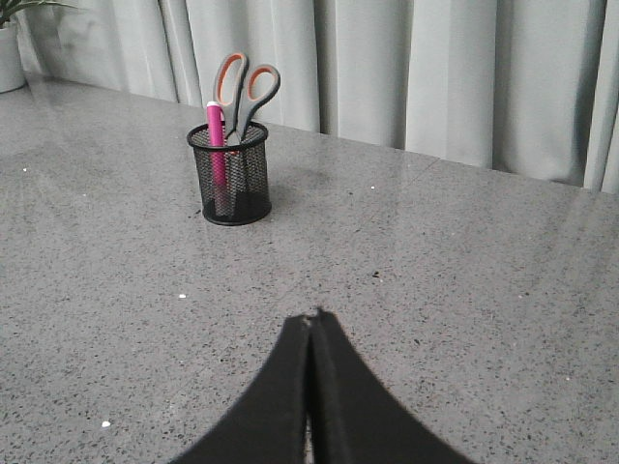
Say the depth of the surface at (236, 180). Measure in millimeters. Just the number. 528
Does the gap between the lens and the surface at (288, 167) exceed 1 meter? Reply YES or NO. NO.
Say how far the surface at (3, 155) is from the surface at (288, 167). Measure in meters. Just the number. 0.451
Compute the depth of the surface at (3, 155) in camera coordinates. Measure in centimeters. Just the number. 74.2
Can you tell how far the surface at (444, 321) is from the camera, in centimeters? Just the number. 39.5
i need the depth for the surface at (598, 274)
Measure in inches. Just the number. 17.5
